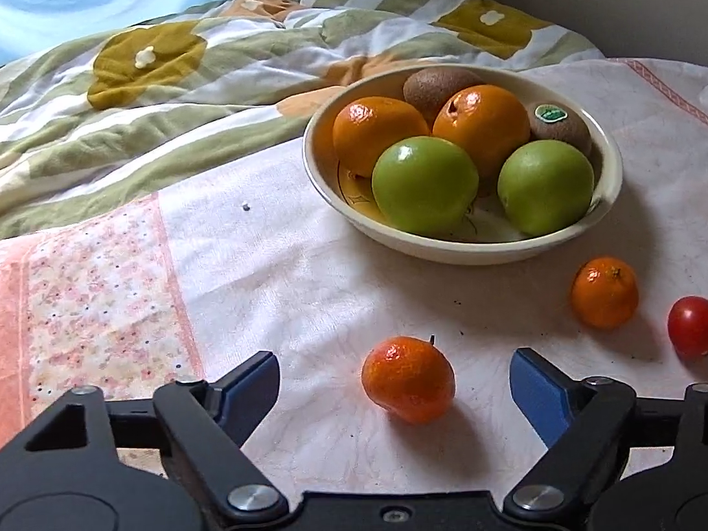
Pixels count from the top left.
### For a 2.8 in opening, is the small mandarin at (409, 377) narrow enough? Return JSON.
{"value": true}

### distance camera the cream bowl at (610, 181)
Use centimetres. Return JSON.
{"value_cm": 26.5}

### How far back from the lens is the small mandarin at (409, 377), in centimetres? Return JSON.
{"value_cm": 18.6}

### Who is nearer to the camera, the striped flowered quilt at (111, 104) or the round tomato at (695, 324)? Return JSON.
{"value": "round tomato"}

